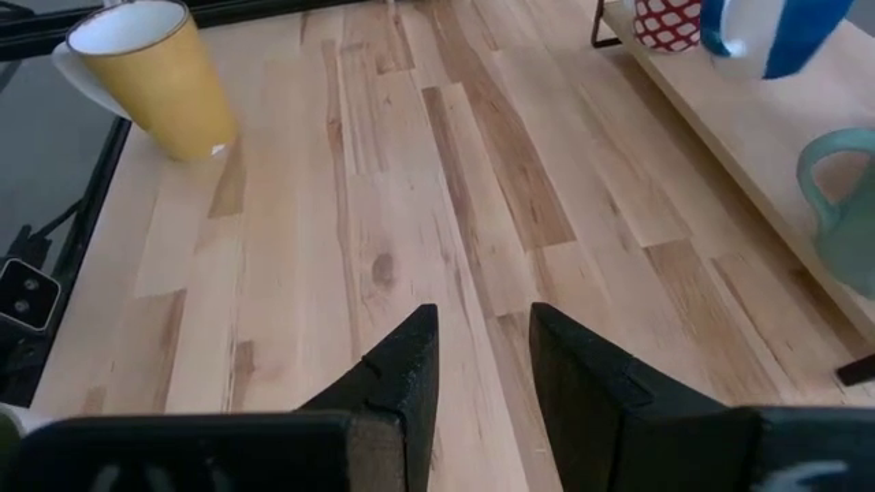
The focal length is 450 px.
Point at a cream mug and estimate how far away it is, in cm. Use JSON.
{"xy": [131, 56], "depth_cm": 34.0}
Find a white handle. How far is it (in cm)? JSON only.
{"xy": [74, 70], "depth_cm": 37.6}
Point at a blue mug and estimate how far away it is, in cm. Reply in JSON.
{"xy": [763, 34], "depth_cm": 28.6}
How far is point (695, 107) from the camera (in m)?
0.362
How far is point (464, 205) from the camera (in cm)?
37.8
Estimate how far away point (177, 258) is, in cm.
36.5
